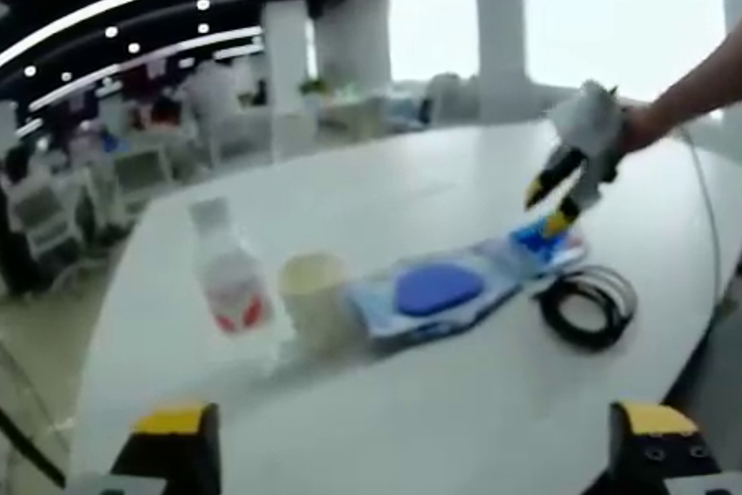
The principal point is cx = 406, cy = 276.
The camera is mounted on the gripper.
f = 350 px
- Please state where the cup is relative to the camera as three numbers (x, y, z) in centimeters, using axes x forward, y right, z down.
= (30.5, -8.0, 4.4)
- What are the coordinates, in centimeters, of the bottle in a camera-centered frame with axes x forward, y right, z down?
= (25.6, -14.1, 1.7)
